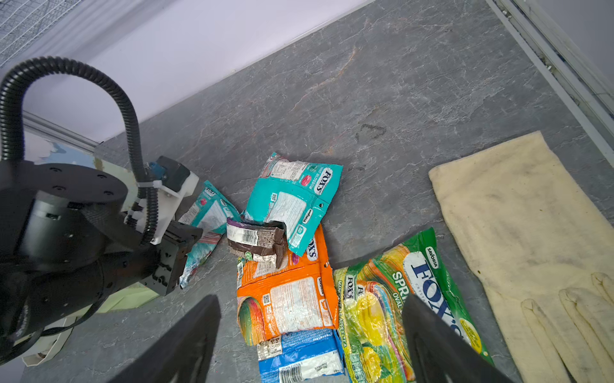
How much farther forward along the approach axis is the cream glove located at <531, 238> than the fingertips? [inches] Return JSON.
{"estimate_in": 4.6}
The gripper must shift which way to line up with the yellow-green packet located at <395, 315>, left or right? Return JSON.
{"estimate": "right"}
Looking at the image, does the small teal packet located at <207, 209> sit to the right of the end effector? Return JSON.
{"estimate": false}
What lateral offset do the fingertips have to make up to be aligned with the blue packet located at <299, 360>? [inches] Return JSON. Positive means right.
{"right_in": -0.5}
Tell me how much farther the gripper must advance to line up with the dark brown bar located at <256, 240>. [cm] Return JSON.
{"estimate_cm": 18.4}
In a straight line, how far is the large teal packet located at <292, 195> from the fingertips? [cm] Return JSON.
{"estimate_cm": 21.8}
